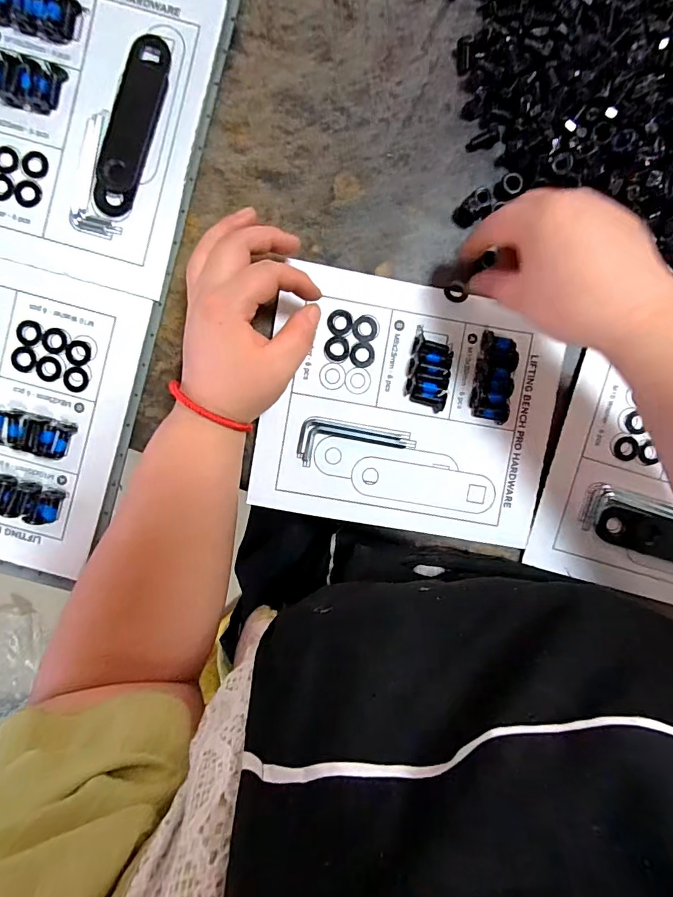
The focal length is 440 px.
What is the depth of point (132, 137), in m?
0.320
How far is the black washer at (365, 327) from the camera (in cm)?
33.7
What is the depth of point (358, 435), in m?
0.339
